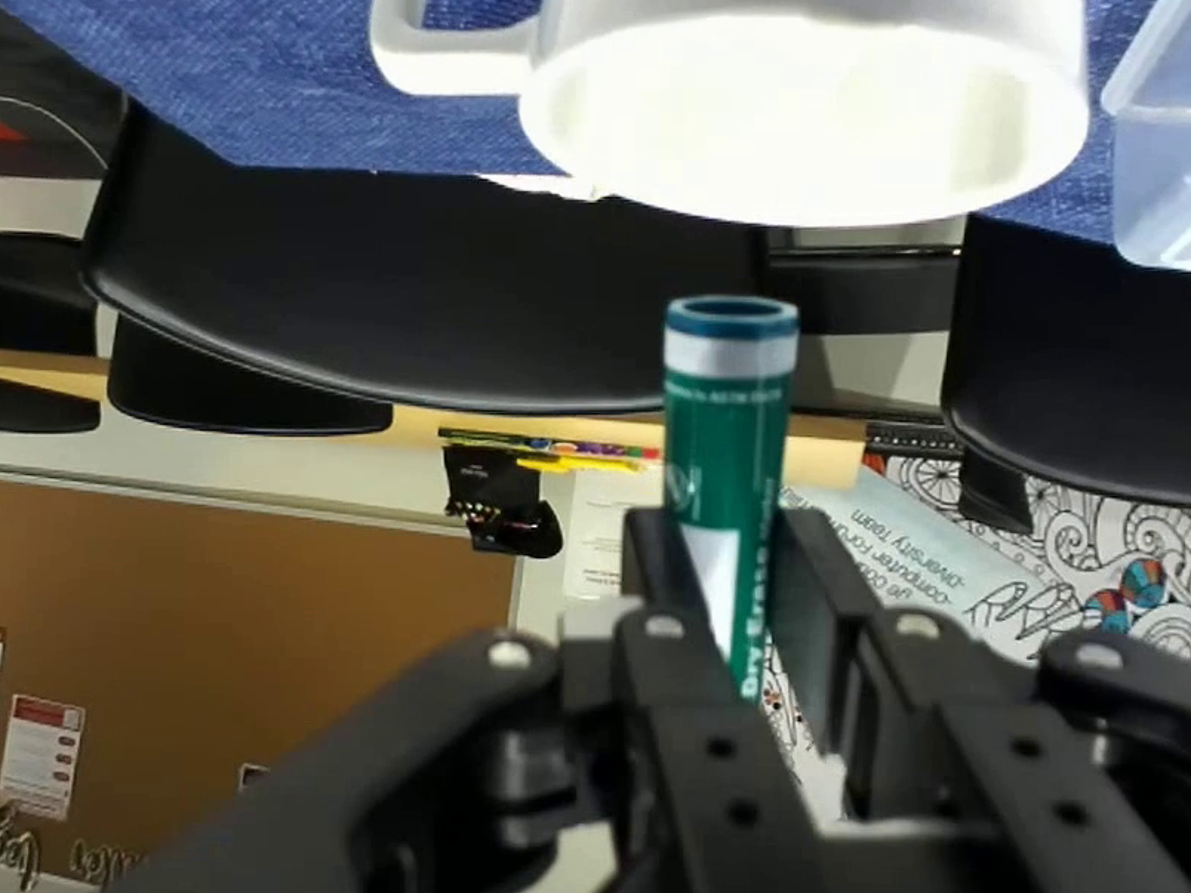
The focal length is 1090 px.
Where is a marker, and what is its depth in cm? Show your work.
Location: (731, 442)
Opposite edges: (664, 489), (778, 500)
Span in pixels = √((778 − 664)² + (500 − 489)²) = 115 px
Physical span ≈ 1.6 cm
Depth = focal length × physical span / span in pixels = 1090 × 1.6 / 115 = 15.2 cm
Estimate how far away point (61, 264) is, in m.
2.218
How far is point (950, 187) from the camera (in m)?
0.208
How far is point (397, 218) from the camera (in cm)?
76.7
